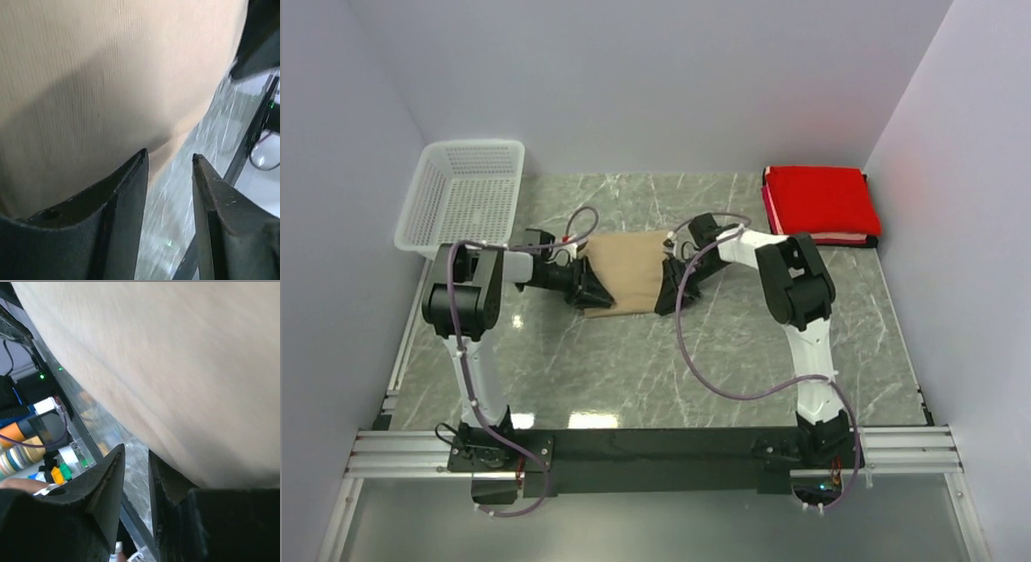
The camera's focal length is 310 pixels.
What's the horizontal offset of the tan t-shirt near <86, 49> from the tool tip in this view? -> Looks like 2.5 centimeters to the left.
